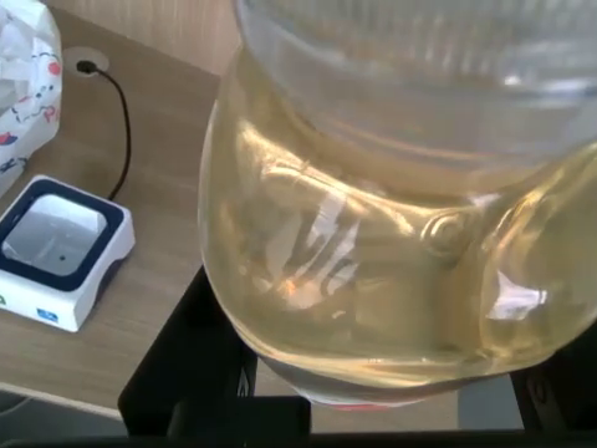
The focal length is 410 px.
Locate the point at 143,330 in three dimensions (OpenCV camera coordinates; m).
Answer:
(-0.151, 0.105, 0.413)

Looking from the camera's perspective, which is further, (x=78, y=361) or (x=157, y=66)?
(x=157, y=66)

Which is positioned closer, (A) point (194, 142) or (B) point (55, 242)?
(B) point (55, 242)

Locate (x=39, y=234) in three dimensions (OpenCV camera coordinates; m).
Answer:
(-0.220, 0.009, 0.364)

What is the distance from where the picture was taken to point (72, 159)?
486 mm

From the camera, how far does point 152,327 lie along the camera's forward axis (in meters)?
0.42

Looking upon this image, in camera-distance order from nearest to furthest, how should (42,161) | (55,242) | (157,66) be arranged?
(55,242) < (42,161) < (157,66)

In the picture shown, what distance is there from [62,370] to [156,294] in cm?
10.2

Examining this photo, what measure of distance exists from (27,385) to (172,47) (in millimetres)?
481

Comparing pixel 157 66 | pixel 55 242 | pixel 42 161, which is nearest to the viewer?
pixel 55 242

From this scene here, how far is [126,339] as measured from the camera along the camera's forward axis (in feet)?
1.33

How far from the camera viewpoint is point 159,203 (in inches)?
19.44

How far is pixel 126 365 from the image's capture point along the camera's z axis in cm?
39.3

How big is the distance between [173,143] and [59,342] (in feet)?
0.91

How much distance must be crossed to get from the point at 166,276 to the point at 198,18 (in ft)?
1.21

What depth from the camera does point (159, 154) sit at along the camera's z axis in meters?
0.53

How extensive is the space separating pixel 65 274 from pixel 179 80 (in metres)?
0.38

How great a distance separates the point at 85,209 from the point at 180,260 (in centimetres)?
11.6

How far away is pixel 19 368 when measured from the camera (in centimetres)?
37.0

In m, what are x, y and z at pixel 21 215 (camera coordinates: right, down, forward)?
(-0.237, -0.007, 0.368)

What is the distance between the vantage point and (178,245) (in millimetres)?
471

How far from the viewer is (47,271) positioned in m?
0.35
